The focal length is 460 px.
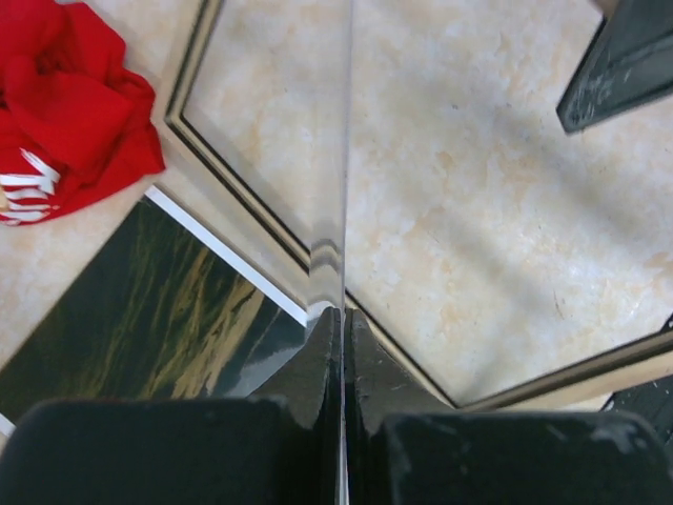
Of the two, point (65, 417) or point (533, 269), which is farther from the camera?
point (533, 269)

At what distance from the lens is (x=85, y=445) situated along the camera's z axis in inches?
1.22

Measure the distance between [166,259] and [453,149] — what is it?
1.059 feet

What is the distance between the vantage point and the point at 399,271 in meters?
0.470

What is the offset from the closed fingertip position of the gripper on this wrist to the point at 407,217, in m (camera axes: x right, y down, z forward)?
(0.072, -0.056, 0.324)

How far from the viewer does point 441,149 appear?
1.561 ft

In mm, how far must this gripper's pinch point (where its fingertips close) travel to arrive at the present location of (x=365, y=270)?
324

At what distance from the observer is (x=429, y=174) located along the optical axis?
47.5cm

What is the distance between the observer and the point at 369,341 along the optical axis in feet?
0.342

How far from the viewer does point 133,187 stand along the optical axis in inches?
19.34

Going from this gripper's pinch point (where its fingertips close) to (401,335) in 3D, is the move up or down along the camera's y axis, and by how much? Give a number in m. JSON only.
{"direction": "down", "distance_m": 0.065}

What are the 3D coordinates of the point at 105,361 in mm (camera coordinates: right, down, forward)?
(-242, 114, 478)

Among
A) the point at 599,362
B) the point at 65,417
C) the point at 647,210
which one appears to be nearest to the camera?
the point at 65,417

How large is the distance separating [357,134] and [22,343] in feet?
1.378

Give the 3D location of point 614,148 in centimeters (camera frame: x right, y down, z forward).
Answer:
(29.0, -10.8, 46.5)

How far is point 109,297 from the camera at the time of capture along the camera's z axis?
0.482 m

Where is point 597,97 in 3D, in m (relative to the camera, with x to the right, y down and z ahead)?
(0.133, -0.079, 0.227)

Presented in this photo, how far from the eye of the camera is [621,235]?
0.459 meters

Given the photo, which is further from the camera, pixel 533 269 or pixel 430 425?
pixel 533 269

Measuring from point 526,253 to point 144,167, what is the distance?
0.405m

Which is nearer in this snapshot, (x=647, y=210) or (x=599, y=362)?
(x=599, y=362)

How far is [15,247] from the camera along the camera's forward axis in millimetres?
495

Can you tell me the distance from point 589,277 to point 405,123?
247mm

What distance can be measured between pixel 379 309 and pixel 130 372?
0.878 feet

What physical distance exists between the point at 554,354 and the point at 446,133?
0.830ft

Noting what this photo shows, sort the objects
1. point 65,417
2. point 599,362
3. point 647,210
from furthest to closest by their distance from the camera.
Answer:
point 647,210 → point 599,362 → point 65,417

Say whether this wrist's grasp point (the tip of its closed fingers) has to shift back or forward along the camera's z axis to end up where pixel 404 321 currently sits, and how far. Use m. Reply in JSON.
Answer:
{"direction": "forward", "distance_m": 0.318}
